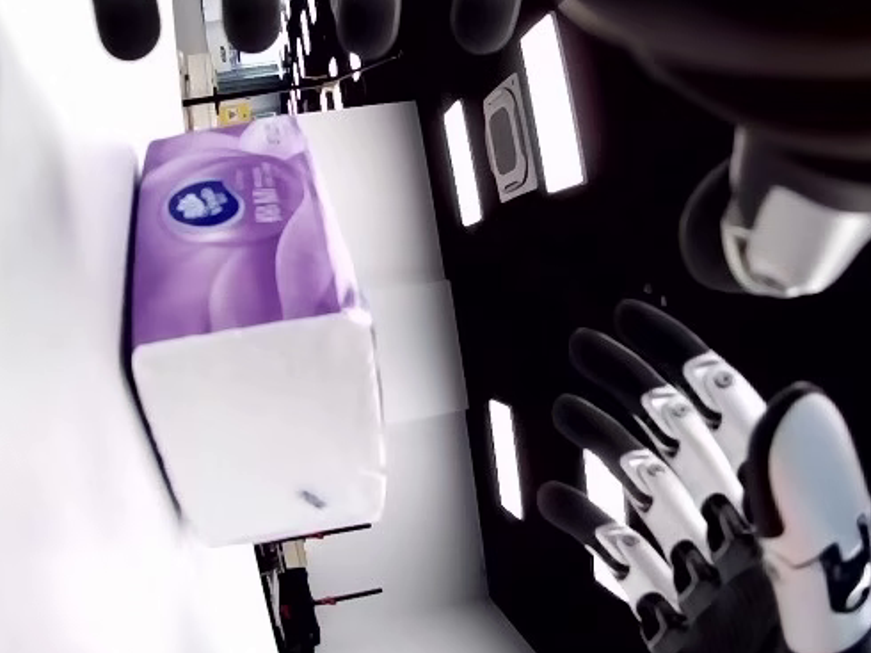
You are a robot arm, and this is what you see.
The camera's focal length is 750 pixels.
- Looking at the picture, what's the actual width of the soft purple-and-white rectangular tissue pack? Roughly is fine.
- Approx. 0.07 m.
- What's the real length of the soft purple-and-white rectangular tissue pack, longest dimension? Roughly is fine.
- Approx. 0.16 m.
